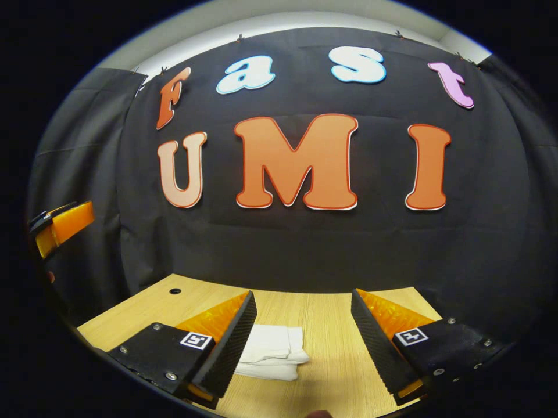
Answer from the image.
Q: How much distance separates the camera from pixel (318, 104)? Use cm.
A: approx. 46.1 centimetres
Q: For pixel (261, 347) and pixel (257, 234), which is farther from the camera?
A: pixel (257, 234)
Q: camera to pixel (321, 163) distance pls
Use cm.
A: approx. 49.0 centimetres
